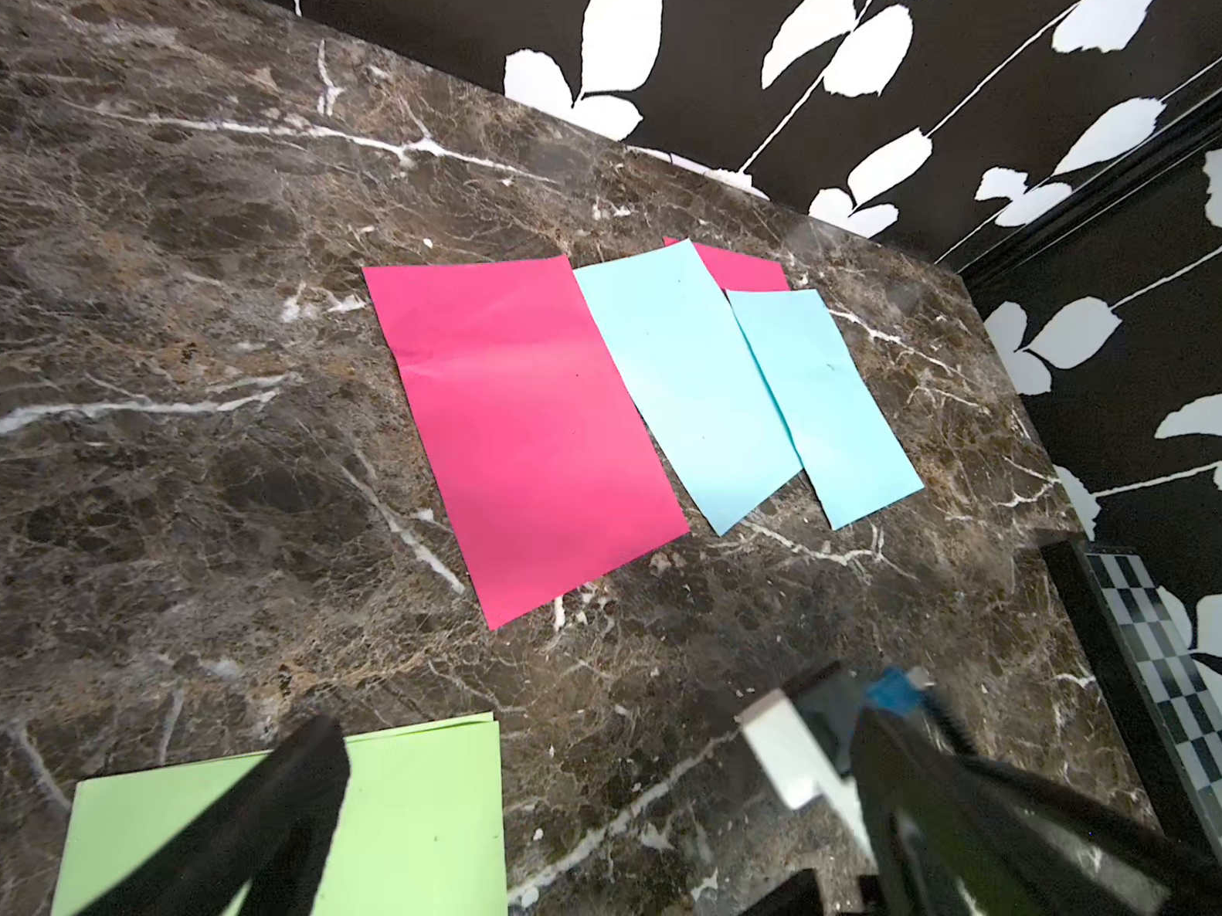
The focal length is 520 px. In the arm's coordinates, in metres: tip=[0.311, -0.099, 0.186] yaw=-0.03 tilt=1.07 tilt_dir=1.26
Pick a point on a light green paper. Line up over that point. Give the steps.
Light green paper: at (418, 836)
Spot straight below the gripper: (419, 751)
Error right in the image ≈ 0.004 m
Error up in the image ≈ -0.029 m
Image right, in the arm's axes = (cos(yaw), sin(yaw)) = (cos(-0.03), sin(-0.03)) = (1.000, -0.030)
Image up, in the arm's axes = (-sin(yaw), cos(yaw)) = (0.030, 1.000)
Move = error right × image right + error up × image up = 0.004 × (1.000, -0.030) + (-0.029) × (0.030, 1.000) = (0.003, -0.029) m
Target = tip + move = (0.311, -0.099) + (0.003, -0.029) = (0.314, -0.128) m
Distance to move = √(0.003² + (-0.029)²) = 0.029 m
Already lined up (within 0.02 m)? 0.029 ≥ 0.02, so no
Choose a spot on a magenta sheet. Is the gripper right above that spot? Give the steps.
Magenta sheet: at (557, 493)
Spot straight below the gripper: (419, 751)
Error right in the image ≈ 0.058 m
Error up in the image ≈ 0.126 m
Image right, in the arm's axes = (cos(yaw), sin(yaw)) = (cos(-0.03), sin(-0.03)) = (1.000, -0.030)
Image up, in the arm's axes = (-sin(yaw), cos(yaw)) = (0.030, 1.000)
Move = error right × image right + error up × image up = 0.058 × (1.000, -0.030) + 0.126 × (0.030, 1.000) = (0.062, 0.124) m
Target = tip + move = (0.311, -0.099) + (0.062, 0.124) = (0.373, 0.025) m
Distance to move = √(0.062² + 0.124²) = 0.139 m
Lined up (within 0.02 m)? 0.139 ≥ 0.02, so no
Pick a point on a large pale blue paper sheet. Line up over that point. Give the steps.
Large pale blue paper sheet: at (655, 300)
Spot straight below the gripper: (419, 751)
Error right in the image ≈ 0.136 m
Error up in the image ≈ 0.300 m
Image right, in the arm's axes = (cos(yaw), sin(yaw)) = (cos(-0.03), sin(-0.03)) = (1.000, -0.030)
Image up, in the arm's axes = (-sin(yaw), cos(yaw)) = (0.030, 1.000)
Move = error right × image right + error up × image up = 0.136 × (1.000, -0.030) + 0.300 × (0.030, 1.000) = (0.145, 0.296) m
Target = tip + move = (0.311, -0.099) + (0.145, 0.296) = (0.456, 0.197) m
Distance to move = √(0.145² + 0.296²) = 0.330 m
Already lined up (within 0.02 m)? 0.330 ≥ 0.02, so no
